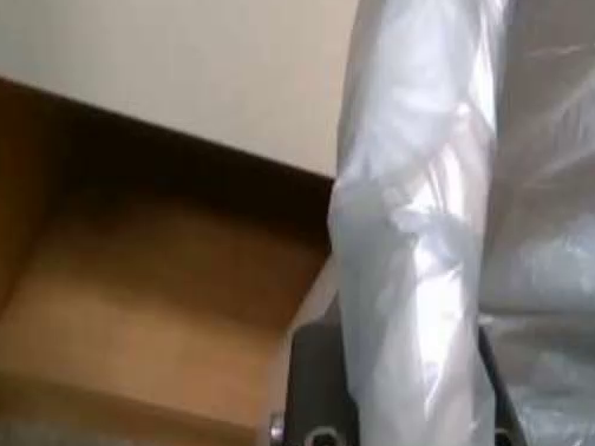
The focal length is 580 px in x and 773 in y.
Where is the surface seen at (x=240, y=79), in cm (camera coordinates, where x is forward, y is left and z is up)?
(31.6, 3.0, 5.6)

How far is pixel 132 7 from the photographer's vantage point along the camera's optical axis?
0.987ft

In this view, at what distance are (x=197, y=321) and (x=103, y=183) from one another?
16.5 centimetres

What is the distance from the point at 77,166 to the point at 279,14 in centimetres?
39.3

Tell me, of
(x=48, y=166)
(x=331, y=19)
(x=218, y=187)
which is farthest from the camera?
(x=218, y=187)

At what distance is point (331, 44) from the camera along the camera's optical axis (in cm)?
30.4

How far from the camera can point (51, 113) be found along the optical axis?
52.8 centimetres

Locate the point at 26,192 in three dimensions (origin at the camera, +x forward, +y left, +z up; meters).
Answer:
(0.502, 0.227, 0.018)

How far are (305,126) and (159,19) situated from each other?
0.086 metres

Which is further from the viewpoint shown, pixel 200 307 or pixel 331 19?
pixel 200 307

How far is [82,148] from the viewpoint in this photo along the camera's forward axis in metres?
0.637

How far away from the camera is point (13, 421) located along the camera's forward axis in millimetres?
518

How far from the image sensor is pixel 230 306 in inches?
22.11

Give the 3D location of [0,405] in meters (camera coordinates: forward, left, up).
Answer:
(0.509, 0.259, -0.120)

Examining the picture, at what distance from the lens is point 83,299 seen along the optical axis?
1.731 ft

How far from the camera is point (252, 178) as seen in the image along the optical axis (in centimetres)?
68.2

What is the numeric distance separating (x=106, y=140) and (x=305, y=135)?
39.0 centimetres

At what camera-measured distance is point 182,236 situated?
59.9 centimetres

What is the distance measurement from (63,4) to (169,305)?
0.280 meters

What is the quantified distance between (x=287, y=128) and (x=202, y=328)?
0.252 meters

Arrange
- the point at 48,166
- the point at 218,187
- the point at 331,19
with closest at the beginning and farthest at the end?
the point at 331,19, the point at 48,166, the point at 218,187

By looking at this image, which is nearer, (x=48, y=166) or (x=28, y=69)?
(x=28, y=69)
